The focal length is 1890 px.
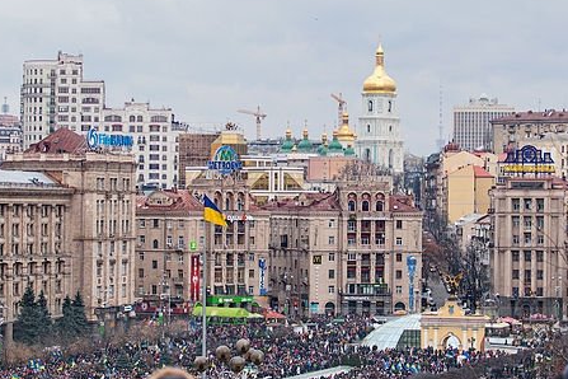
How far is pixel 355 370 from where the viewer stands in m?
68.8

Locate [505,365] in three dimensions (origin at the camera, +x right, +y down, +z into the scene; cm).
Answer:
(821, 653, 7015)

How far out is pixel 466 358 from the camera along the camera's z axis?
76292 mm

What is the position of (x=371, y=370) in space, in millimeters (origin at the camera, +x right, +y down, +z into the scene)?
(3143, 6489, 67775)

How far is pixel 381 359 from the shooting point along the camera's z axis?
7477 centimetres

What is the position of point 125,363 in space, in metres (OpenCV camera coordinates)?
(-6.14, 6.70, 73.21)

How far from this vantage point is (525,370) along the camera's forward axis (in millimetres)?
65456

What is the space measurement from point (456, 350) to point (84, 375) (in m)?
20.9

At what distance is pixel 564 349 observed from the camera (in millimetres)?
56615

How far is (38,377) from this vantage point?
64791 mm

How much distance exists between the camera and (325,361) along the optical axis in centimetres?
7442

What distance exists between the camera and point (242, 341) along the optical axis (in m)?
33.9

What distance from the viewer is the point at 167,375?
38.8ft
